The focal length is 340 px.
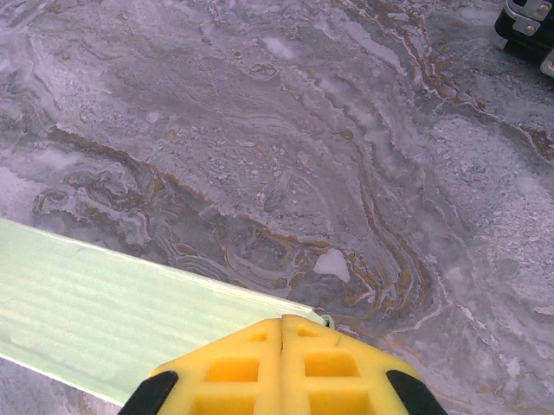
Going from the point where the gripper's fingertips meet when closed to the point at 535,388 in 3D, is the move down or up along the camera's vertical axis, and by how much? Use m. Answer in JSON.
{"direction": "down", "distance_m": 0.055}

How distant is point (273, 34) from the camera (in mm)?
276

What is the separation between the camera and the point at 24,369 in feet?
0.689

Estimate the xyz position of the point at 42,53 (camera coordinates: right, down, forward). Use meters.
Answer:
(-0.219, -0.145, 0.312)

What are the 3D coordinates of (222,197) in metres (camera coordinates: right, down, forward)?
(-0.038, -0.007, 0.231)

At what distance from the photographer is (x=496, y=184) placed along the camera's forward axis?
0.206 metres

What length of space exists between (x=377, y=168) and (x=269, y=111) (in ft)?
0.293

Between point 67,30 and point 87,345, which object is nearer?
point 87,345

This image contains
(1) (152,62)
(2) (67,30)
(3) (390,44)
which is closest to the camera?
(3) (390,44)

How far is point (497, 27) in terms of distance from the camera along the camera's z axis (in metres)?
0.223

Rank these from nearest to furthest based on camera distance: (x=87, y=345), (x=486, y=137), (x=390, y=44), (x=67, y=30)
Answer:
1. (x=87, y=345)
2. (x=486, y=137)
3. (x=390, y=44)
4. (x=67, y=30)

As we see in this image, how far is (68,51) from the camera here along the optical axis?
30.8 cm

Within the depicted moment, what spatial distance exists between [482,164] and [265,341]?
19.7cm

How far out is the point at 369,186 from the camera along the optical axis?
0.715 feet

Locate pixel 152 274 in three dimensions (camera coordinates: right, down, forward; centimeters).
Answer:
(-4.4, 2.4, 11.9)

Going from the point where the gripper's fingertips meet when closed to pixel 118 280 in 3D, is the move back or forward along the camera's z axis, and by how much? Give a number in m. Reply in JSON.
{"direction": "forward", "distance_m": 0.026}

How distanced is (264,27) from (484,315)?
0.861ft

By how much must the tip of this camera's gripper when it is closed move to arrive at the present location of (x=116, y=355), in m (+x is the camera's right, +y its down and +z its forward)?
(-0.052, 0.011, 0.012)

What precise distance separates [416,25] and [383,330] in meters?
0.226

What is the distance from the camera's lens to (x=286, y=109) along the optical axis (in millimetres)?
248

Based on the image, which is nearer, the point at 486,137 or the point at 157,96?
the point at 486,137

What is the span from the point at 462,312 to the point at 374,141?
0.118 meters

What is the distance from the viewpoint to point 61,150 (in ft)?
0.878

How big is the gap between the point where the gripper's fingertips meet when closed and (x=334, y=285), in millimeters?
111

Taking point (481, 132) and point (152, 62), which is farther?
point (152, 62)

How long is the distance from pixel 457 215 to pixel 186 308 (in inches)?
6.63

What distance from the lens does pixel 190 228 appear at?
0.226 metres
